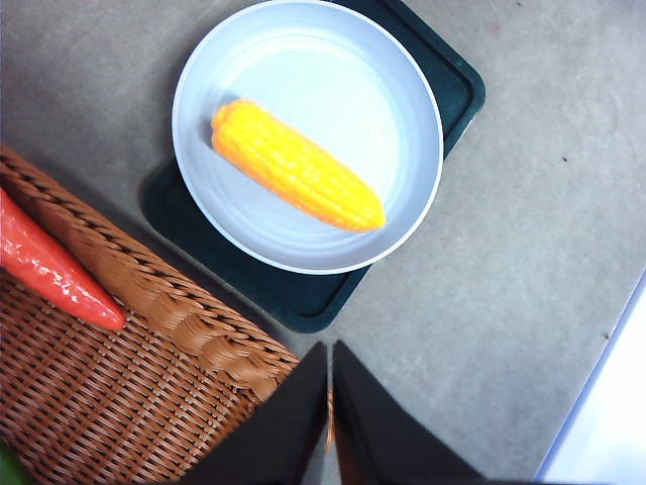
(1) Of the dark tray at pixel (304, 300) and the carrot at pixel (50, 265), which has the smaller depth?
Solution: carrot
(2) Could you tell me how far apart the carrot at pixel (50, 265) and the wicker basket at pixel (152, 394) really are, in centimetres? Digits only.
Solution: 10.5
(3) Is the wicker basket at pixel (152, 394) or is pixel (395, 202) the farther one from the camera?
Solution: pixel (395, 202)
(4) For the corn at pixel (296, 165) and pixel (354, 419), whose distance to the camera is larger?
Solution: corn at pixel (296, 165)
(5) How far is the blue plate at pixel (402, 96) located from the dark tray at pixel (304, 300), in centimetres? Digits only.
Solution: 18.1
